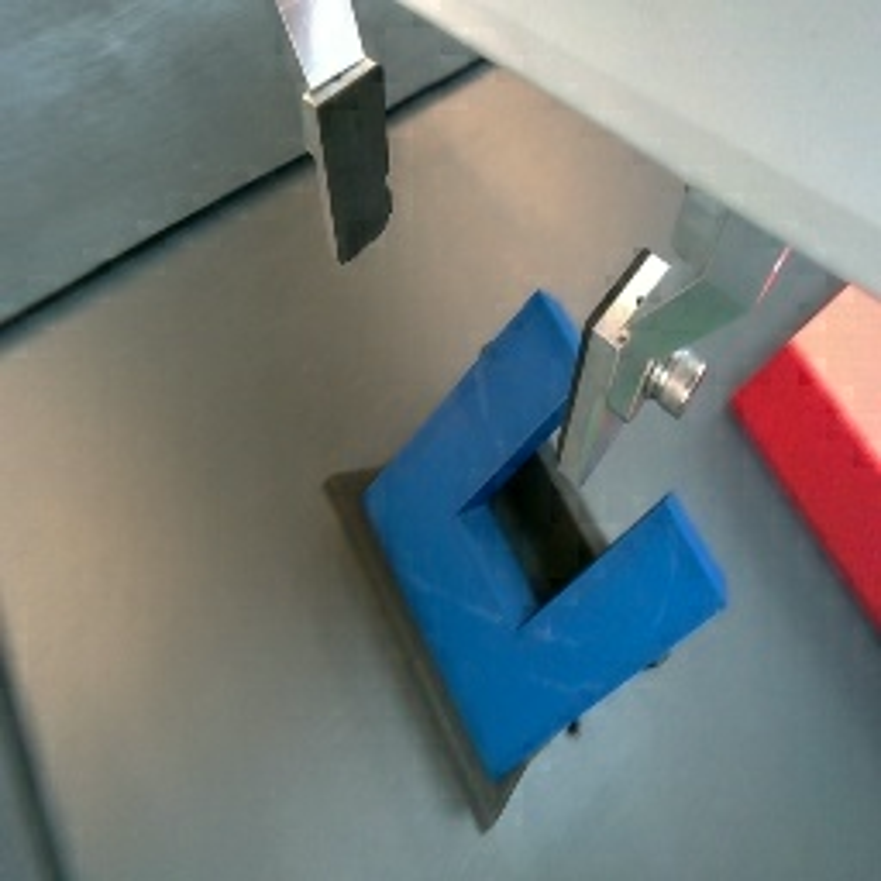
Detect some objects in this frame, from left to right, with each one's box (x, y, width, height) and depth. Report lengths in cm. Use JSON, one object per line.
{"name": "blue U-shaped block", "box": [365, 293, 361, 488], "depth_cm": 19.9}
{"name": "red block", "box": [733, 286, 148, 340], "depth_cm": 24.8}

